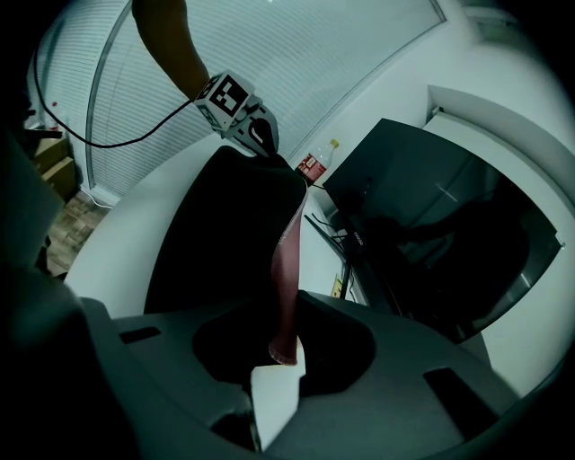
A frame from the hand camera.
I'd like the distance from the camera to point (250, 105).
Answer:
200mm
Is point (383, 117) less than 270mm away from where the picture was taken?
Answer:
No
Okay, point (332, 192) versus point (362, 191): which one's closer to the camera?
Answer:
Point (362, 191)
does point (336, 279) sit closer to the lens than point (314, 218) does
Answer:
Yes
